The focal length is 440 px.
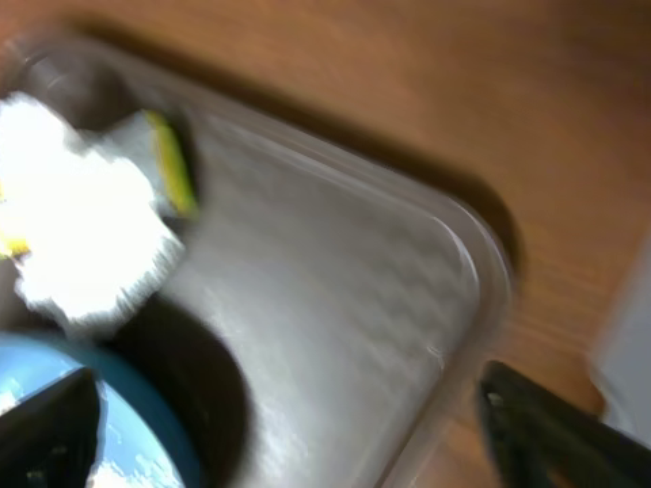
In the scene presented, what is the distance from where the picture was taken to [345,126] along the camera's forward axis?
22.3cm

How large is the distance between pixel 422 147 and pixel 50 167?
17.7 cm

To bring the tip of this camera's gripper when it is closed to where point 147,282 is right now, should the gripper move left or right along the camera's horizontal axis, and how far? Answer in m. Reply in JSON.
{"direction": "left", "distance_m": 0.088}

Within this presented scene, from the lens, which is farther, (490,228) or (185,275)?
(185,275)

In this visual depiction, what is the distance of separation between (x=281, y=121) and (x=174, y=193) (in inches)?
2.68

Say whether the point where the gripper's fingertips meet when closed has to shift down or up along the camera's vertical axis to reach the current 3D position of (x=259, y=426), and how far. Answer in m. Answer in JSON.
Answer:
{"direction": "down", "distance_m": 0.072}

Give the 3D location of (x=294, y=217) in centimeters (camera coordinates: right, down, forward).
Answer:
(-1.7, -1.4, 23.2)

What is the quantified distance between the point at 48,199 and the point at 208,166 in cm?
8.1

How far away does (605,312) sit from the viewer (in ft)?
0.721

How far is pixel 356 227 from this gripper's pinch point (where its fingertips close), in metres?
0.142

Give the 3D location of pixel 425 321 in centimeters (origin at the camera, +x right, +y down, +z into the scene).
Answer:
(5.0, 4.0, 23.1)

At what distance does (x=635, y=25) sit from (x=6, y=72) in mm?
327

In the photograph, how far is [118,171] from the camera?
20.0cm

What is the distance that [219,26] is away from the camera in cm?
22.4

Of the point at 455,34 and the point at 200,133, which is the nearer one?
the point at 455,34

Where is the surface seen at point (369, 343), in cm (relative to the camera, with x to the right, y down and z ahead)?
(2.3, 5.3, 23.7)

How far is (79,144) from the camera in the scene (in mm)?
205

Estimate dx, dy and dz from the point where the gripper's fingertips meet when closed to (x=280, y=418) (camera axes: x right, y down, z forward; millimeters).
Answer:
(-17, 66, 158)

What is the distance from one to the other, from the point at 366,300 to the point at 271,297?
5.1cm

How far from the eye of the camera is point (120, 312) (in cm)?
23.0

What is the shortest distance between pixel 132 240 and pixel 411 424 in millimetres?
175

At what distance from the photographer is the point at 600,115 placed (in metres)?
0.207

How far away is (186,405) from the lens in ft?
0.853

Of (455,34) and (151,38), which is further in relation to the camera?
(151,38)

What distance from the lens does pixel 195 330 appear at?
25.1cm
